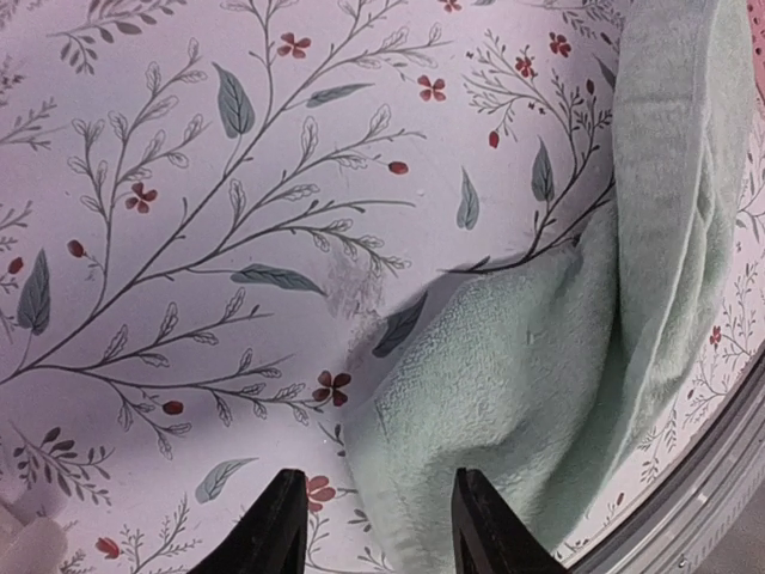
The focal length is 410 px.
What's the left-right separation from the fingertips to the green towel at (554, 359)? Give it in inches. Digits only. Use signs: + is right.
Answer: +2.8
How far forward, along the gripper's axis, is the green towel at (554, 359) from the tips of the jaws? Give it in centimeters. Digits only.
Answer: 6.5
